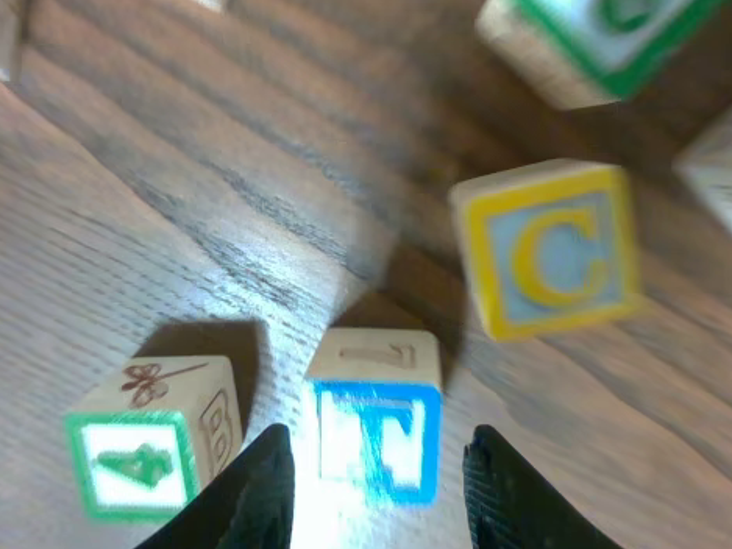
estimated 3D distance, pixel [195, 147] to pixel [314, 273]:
44 millimetres.
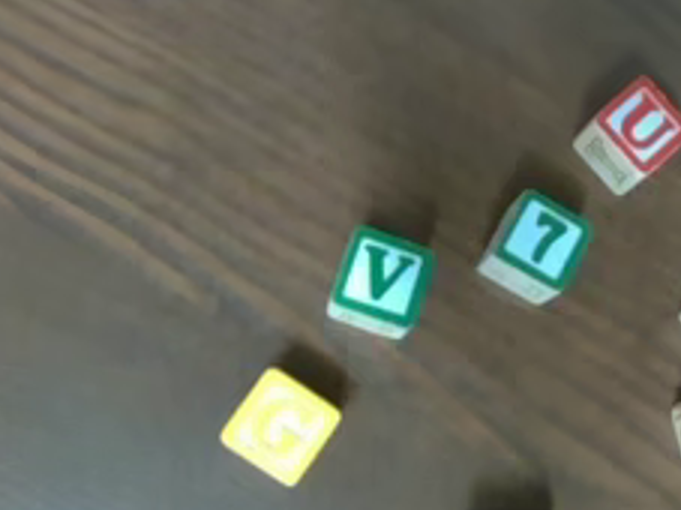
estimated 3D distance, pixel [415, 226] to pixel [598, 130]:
80 millimetres.
